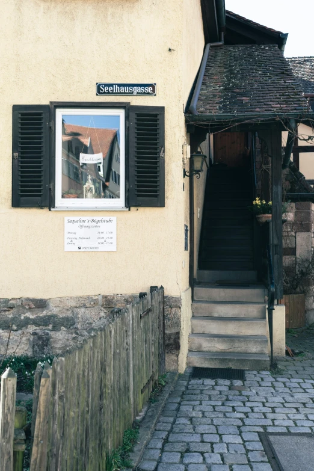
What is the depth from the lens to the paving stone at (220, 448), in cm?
462.1
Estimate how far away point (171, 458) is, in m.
4.414
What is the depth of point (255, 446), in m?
4.676
